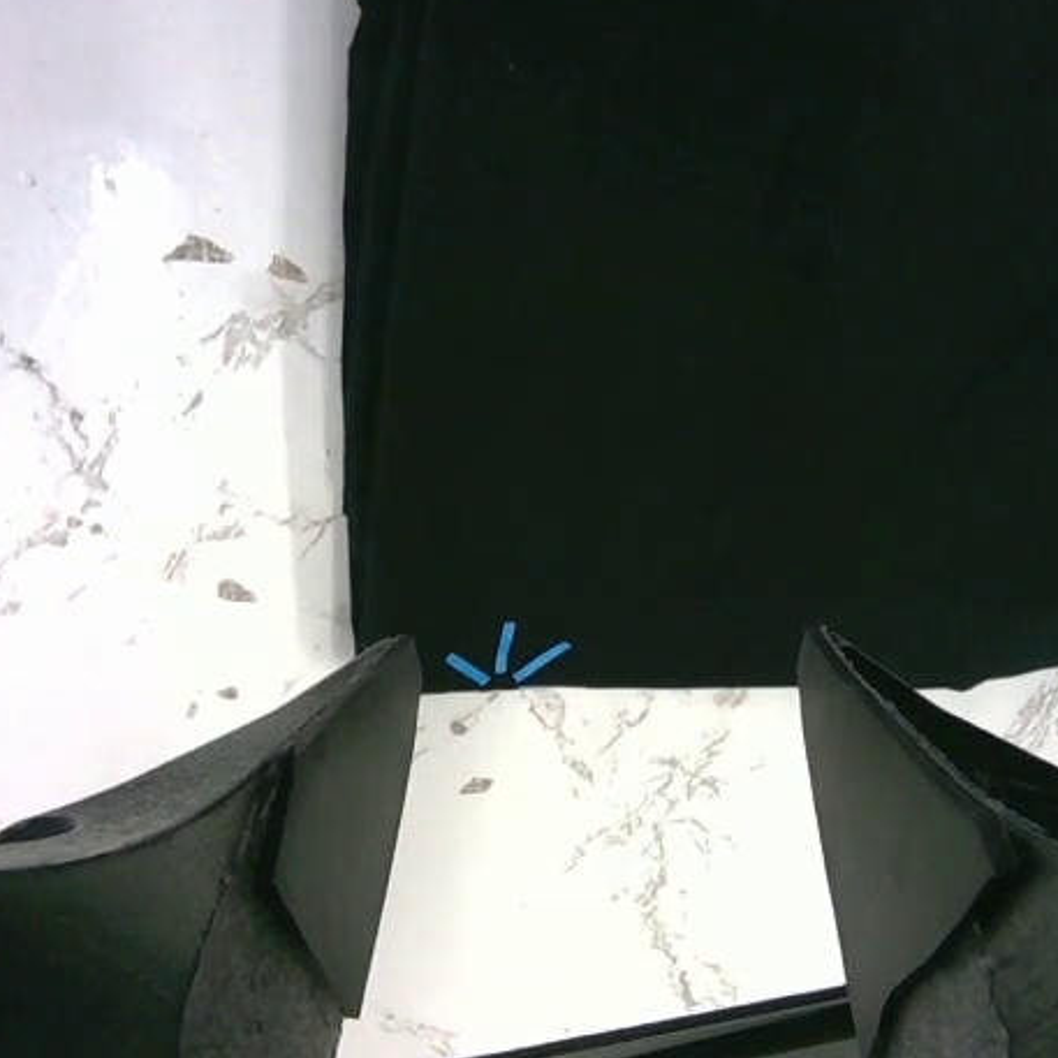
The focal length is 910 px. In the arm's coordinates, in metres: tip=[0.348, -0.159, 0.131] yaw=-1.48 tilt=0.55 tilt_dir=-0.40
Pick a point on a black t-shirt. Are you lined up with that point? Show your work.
Black t-shirt: pixel (788, 311)
Going straight down, the gripper lands at: (495, 462)
Gap right in the picture ≈ 0.086 m
Gap up in the picture ≈ 0.036 m
Picture right, in the arm's axes = (cos(yaw), sin(yaw)) = (cos(-1.48), sin(-1.48)) = (0.091, -0.996)
Picture up, in the arm's axes = (-sin(yaw), cos(yaw)) = (0.996, 0.091)
Move = gap right × picture right + gap up × picture up = 0.086 × (0.091, -0.996) + 0.036 × (0.996, 0.091) = (0.044, -0.082) m
Target = tip + move = (0.348, -0.159) + (0.044, -0.082) = (0.392, -0.241) m
Distance to move = √(0.044² + (-0.082)²) = 0.093 m
Lined up (within 0.02 m)? 0.093 ≥ 0.02, so no
